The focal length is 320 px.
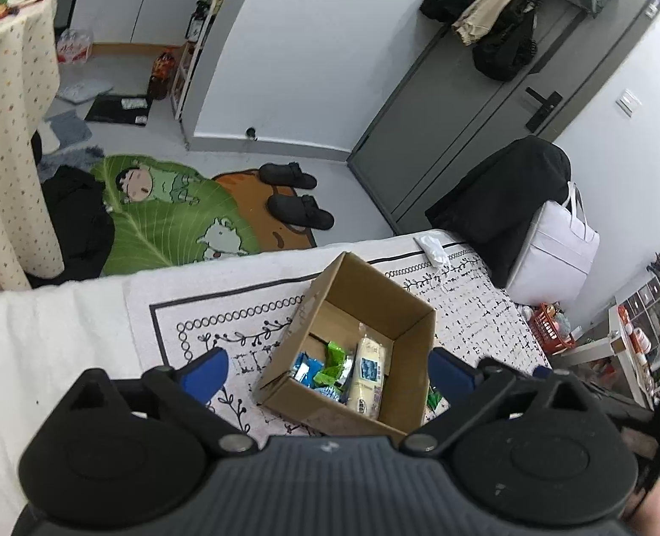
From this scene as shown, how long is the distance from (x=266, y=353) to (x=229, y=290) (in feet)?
0.31

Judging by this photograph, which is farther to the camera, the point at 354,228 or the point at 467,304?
the point at 354,228

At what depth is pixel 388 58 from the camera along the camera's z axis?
1245 millimetres

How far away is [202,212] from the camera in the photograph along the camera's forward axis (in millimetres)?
1031

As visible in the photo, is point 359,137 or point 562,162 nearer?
point 562,162

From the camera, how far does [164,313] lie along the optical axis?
32.8cm

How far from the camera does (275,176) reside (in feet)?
4.23

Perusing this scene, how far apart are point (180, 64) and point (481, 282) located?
1.60 m

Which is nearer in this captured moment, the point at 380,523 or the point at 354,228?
the point at 380,523

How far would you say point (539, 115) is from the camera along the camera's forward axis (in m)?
0.94

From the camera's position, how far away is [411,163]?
146.7cm

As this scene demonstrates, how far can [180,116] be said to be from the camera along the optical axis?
1260mm

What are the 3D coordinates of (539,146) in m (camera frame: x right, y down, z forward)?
(0.551, -0.323, 0.655)

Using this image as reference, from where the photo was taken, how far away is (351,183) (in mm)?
1667

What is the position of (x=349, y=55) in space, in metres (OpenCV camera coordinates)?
(0.086, -0.934, 1.164)

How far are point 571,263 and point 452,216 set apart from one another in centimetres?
40.4

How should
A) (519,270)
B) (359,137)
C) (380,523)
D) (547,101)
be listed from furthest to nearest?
(359,137) → (547,101) → (519,270) → (380,523)

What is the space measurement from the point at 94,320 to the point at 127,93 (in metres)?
1.53

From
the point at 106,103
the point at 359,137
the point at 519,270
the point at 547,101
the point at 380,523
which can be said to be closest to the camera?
the point at 380,523

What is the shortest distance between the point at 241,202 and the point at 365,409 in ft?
3.27

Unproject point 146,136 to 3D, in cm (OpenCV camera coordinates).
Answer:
(-78.8, -56.9, 110.9)

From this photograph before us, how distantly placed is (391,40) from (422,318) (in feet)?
4.39

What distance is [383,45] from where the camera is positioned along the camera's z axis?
116.9cm
